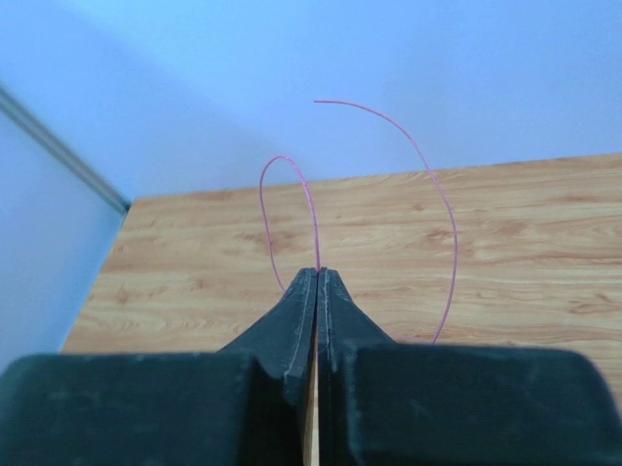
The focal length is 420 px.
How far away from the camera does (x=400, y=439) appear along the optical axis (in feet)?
0.10

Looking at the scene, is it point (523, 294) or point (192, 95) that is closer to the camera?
point (523, 294)

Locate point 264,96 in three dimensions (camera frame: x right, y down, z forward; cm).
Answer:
(-8.0, -23.3, 71.0)

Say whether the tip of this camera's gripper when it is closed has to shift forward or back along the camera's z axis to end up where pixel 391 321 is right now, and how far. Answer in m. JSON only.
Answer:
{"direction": "forward", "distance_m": 0.501}

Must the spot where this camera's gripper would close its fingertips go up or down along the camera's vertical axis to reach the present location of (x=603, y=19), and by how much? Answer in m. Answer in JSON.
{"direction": "up", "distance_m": 0.282}

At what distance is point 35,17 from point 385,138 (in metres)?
0.60

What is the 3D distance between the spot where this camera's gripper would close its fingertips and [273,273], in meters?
0.64

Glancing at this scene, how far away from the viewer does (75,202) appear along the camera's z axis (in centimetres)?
95.9

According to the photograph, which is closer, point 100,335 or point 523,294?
point 523,294

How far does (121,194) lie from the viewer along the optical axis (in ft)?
3.46

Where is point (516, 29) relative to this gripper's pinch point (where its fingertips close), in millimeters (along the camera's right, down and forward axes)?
(268, -284, 389)

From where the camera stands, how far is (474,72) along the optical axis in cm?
60.2

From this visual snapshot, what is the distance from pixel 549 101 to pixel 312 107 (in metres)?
0.37

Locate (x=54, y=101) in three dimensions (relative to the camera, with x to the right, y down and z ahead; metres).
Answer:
(-0.499, -0.257, 0.812)

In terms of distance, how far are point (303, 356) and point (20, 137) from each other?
1.00 meters

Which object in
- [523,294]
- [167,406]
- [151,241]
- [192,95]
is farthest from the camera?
[151,241]

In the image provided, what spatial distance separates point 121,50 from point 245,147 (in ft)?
0.88

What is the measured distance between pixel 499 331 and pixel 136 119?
74.3 centimetres

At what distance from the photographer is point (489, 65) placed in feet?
1.93

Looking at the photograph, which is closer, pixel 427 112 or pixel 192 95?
pixel 427 112

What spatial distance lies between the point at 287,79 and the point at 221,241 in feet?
1.19

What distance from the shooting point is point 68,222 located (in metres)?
0.94

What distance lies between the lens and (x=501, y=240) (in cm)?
66.4

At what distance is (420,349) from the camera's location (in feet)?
0.11

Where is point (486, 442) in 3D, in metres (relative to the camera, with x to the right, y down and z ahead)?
(0.013, 0.015, 0.030)

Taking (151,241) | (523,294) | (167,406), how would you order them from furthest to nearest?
1. (151,241)
2. (523,294)
3. (167,406)

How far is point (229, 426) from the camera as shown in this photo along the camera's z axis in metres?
0.03
